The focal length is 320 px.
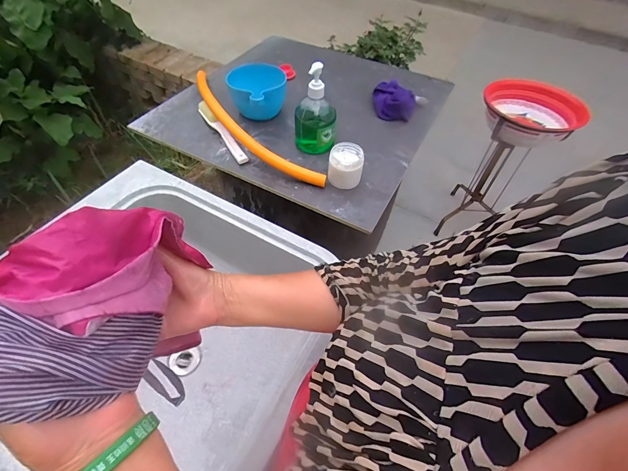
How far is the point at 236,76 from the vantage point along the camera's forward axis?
28.55 inches

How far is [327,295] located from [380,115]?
0.587 m

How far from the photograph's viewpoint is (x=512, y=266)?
19.4 cm

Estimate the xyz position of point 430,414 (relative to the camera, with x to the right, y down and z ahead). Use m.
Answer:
(0.065, 0.100, 0.178)

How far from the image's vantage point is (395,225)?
173.5cm

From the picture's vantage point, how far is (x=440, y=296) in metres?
0.220

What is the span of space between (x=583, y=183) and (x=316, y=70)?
1.633 feet

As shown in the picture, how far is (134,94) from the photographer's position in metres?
2.217

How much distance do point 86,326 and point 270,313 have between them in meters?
0.196

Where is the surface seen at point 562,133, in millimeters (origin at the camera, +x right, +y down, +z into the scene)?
(954, -393, 1230)

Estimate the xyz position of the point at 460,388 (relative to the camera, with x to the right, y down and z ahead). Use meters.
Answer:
(0.080, 0.084, 0.176)

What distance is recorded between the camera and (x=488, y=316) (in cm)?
18.9

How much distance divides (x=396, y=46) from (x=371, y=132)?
1036 mm

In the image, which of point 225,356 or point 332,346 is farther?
point 225,356

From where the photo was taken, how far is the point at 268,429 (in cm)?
41.3

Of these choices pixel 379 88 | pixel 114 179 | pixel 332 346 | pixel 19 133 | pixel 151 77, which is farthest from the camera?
pixel 151 77

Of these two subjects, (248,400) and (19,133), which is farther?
(19,133)

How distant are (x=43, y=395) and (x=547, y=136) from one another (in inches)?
62.35

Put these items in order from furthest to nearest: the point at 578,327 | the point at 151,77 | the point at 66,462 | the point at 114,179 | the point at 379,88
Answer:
1. the point at 151,77
2. the point at 379,88
3. the point at 114,179
4. the point at 66,462
5. the point at 578,327

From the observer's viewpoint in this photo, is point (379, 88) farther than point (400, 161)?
Yes

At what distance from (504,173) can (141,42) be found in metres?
2.328

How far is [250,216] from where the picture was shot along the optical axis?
2.075 feet

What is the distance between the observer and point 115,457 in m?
0.209
